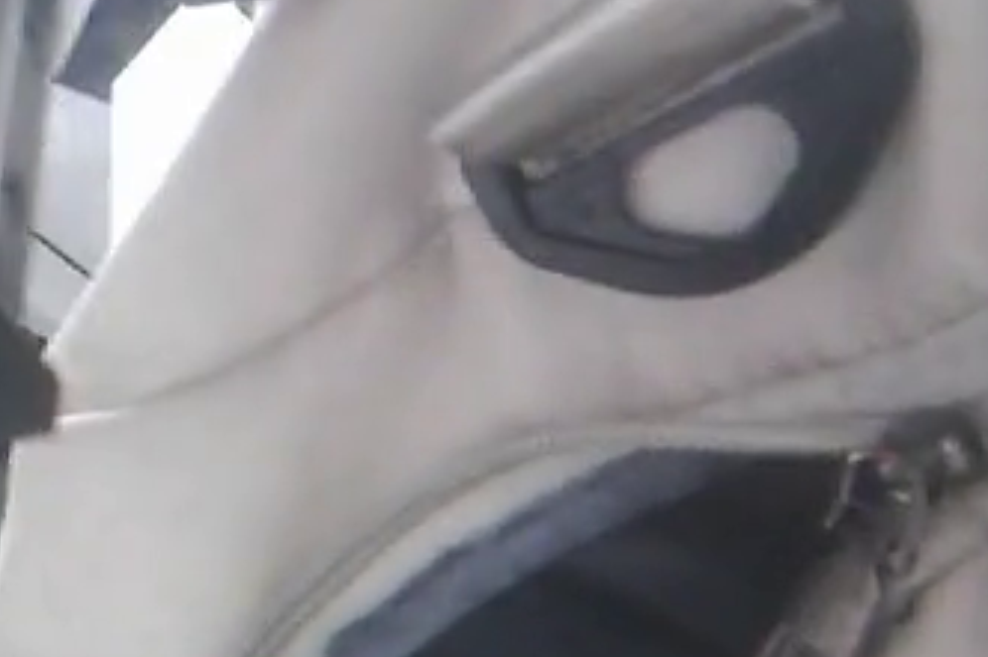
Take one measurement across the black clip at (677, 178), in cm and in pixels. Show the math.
Physical span ≈ 4.4 cm
Edge pixels: (547, 270), (910, 15)
Apparent span = √((910 - 547)² + (270 - 15)²) = 444 px
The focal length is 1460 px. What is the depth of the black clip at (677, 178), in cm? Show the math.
Distance from the camera = focal length · physical span / apparent span = 1460 · 4.4 / 444 = 14.5 cm
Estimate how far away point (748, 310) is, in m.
0.159
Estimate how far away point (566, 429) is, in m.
0.167
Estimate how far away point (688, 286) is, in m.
0.159
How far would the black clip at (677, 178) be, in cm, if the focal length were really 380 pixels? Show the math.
Distance from the camera = focal length · physical span / apparent span = 380 · 4.4 / 444 = 3.8 cm
